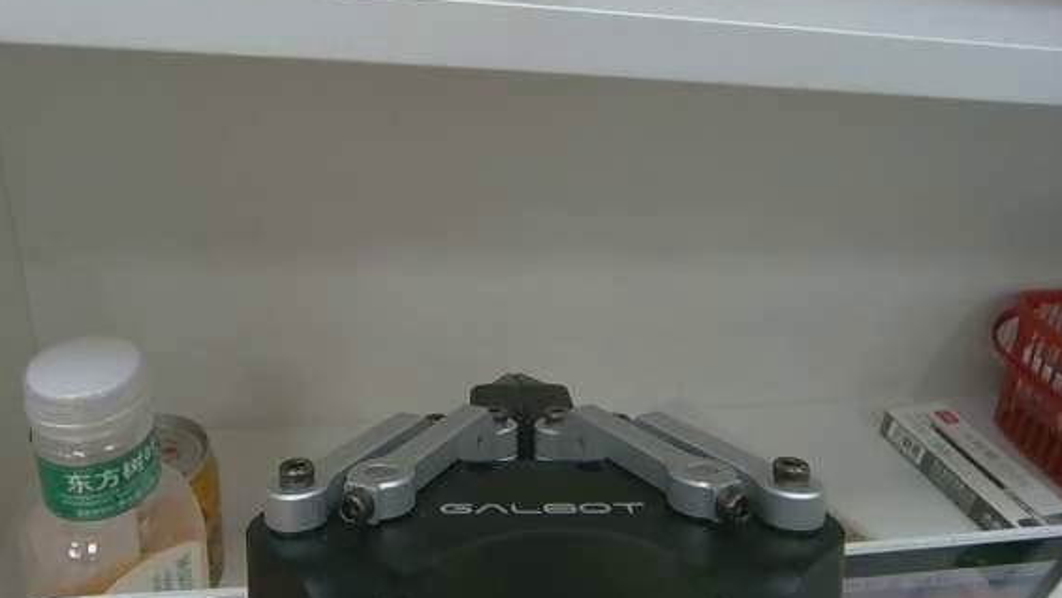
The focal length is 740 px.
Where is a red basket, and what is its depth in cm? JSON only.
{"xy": [1034, 333], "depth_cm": 53.6}
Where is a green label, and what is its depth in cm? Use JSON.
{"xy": [104, 489], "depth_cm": 26.6}
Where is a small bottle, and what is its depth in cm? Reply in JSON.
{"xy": [115, 525], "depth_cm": 27.3}
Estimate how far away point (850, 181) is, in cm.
49.9
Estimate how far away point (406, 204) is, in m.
0.457
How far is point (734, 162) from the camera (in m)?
0.479
